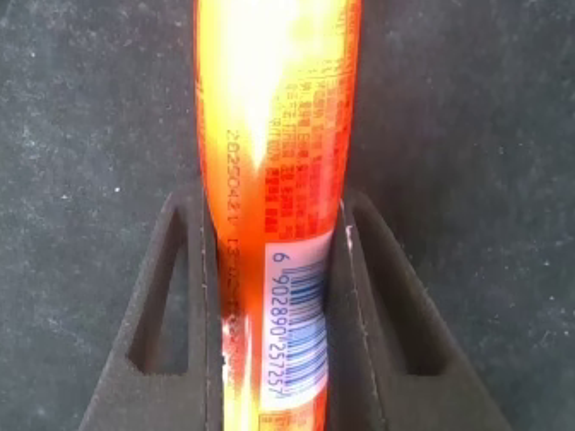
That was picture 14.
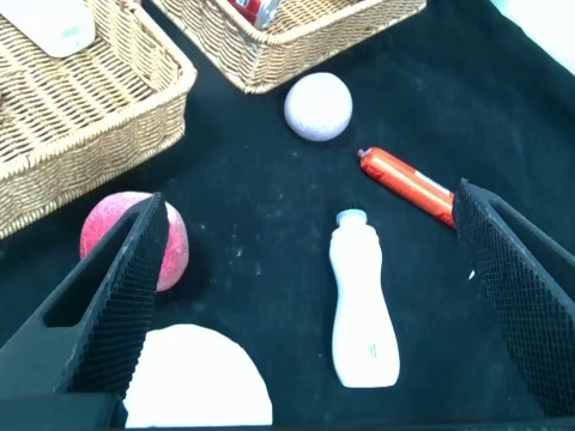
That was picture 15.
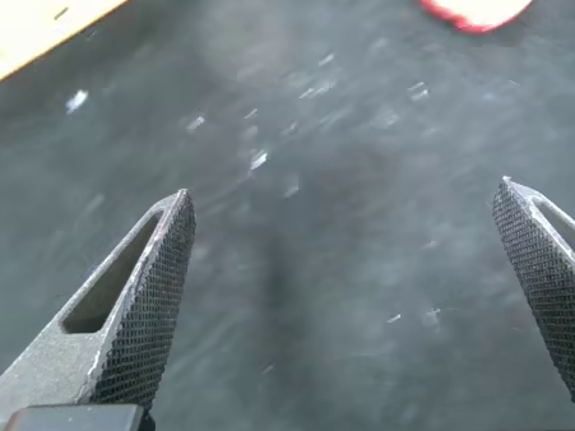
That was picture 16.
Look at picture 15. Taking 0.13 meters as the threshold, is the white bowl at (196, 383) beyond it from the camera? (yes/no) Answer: Yes
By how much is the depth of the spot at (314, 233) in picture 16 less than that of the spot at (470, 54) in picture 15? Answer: 0.372 meters
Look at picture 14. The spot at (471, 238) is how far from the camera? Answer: ~0.131 meters
